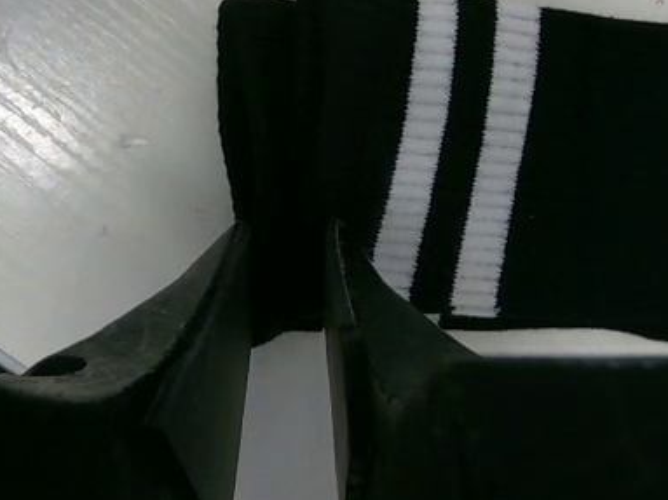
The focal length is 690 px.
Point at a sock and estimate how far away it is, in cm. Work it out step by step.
Position in the image: (532, 168)
Edge pixels: (536, 327), (573, 12)
Size in pixels = sqrt((573 - 536)^2 + (327 - 12)^2) = 317 px
Actual size ≈ 7.5 cm
Depth = focal length * actual size / size in pixels = 690 * 7.5 / 317 = 16.3 cm
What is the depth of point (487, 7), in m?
0.152
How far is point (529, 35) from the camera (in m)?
0.155
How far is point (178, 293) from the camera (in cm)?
10.4
